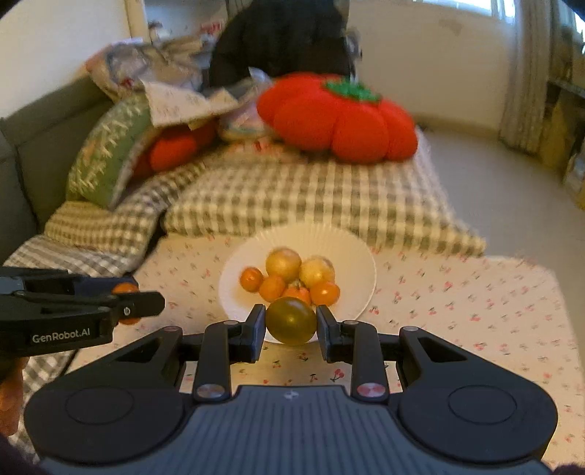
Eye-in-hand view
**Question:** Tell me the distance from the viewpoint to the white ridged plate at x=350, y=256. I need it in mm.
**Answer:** 386 millimeters

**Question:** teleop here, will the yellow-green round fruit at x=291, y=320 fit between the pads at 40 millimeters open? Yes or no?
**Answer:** Yes

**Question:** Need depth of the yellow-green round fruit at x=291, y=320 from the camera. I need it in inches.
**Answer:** 5.4 inches

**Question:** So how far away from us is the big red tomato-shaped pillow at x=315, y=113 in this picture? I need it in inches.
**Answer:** 18.5 inches

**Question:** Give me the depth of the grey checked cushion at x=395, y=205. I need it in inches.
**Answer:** 16.8 inches

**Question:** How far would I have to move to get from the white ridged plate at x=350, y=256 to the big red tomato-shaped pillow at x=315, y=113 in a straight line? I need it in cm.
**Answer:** 28.4 centimeters

